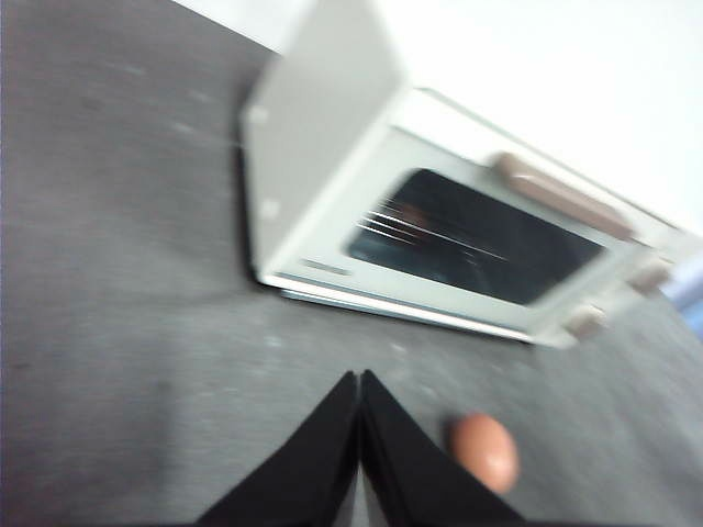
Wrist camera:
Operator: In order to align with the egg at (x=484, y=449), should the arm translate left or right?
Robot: right
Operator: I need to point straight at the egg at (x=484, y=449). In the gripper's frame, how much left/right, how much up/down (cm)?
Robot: right by 9.0; down by 18.4
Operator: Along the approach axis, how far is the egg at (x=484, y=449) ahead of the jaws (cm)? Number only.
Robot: 19.0
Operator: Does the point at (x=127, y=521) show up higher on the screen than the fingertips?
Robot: no
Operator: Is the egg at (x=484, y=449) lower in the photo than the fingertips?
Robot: yes
